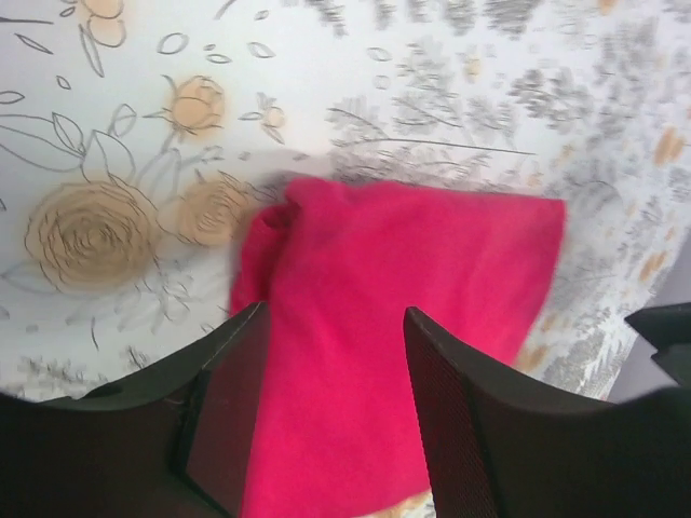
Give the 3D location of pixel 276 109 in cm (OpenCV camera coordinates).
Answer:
(-2.3, -5.9, 16.1)

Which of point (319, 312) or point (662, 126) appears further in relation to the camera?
point (662, 126)

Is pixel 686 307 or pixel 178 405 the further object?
pixel 686 307

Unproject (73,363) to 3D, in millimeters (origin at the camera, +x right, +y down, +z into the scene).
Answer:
(-95, 36, 151)

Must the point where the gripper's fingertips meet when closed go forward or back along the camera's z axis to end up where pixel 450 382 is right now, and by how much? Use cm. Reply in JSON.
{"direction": "back", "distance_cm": 6.4}

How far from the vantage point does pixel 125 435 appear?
52 millimetres

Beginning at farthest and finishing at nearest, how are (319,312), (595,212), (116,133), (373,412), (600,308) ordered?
(600,308) → (595,212) → (373,412) → (319,312) → (116,133)

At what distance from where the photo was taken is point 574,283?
1.326ft

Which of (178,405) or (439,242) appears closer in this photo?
(178,405)

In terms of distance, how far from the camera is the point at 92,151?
5.14 inches

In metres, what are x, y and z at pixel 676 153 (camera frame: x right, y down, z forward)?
(0.356, -0.115, 0.439)

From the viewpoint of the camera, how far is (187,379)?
8.1cm

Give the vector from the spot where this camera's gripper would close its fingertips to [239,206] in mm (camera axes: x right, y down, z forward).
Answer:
(-37, -40, 18)

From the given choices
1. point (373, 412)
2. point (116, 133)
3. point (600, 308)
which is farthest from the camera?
point (600, 308)

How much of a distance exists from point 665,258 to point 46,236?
27.08 inches

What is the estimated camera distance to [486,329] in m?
0.28

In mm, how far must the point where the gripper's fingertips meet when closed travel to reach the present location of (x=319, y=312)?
42

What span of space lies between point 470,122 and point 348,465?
0.657 feet

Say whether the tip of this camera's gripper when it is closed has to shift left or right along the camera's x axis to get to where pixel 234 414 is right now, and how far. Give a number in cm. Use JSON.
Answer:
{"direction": "left", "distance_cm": 2.4}

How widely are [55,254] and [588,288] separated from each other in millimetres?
461

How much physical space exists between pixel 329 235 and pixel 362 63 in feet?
0.24

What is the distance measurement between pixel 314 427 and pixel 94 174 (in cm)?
15.3

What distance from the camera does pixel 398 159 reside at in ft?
0.68

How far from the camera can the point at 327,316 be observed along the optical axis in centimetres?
19.4

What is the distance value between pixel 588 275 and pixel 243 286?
14.88 inches

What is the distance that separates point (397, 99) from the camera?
19.4cm

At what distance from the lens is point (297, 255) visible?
174mm
